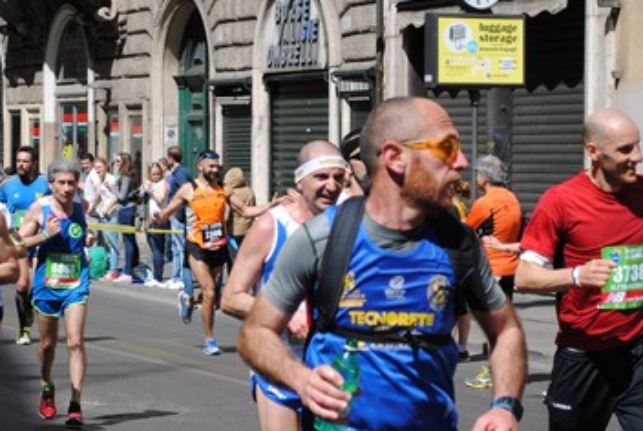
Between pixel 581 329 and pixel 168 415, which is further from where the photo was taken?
pixel 168 415

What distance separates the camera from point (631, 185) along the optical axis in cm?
736

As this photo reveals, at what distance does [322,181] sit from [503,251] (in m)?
6.98

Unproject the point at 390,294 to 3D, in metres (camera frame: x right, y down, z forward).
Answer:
(0.19, 0.22, 4.96)

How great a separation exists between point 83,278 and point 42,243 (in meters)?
0.36

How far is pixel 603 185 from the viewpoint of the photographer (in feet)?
24.2

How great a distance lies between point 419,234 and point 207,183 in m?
13.1

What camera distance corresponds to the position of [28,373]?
14664mm

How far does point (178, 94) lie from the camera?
31870 millimetres

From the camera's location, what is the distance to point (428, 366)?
503cm

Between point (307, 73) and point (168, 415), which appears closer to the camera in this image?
point (168, 415)

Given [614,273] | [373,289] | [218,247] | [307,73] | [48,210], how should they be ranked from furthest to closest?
[307,73] > [218,247] > [48,210] > [614,273] > [373,289]

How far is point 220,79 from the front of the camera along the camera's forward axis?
1166 inches

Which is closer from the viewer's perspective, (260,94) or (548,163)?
(548,163)

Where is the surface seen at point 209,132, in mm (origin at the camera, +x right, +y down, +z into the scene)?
(-1898, -1405, 30313)

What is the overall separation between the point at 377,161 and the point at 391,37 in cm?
2004

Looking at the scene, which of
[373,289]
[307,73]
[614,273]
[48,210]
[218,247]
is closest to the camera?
[373,289]

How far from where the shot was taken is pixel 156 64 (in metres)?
31.8

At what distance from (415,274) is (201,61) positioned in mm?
26399

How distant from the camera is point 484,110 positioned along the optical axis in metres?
23.7

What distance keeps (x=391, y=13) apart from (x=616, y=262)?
17996 mm

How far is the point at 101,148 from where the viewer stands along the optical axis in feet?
112

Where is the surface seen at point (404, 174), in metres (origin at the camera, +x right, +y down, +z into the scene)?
(0.23, -0.11, 5.00)
